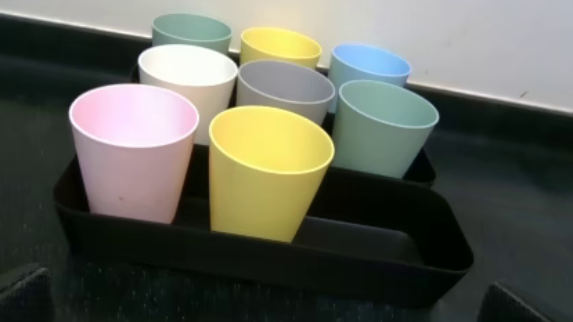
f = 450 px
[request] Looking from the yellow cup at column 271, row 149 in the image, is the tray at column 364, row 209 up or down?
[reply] down
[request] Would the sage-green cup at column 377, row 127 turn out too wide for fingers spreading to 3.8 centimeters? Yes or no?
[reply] yes
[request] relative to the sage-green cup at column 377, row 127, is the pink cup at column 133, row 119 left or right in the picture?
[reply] left
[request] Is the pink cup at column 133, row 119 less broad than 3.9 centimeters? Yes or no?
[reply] no
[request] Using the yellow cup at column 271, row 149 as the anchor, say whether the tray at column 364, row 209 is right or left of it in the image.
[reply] right
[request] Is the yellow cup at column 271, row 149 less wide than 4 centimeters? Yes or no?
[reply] no
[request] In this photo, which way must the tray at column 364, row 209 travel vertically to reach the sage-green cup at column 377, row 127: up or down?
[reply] up
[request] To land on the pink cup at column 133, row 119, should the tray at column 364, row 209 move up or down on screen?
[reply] up
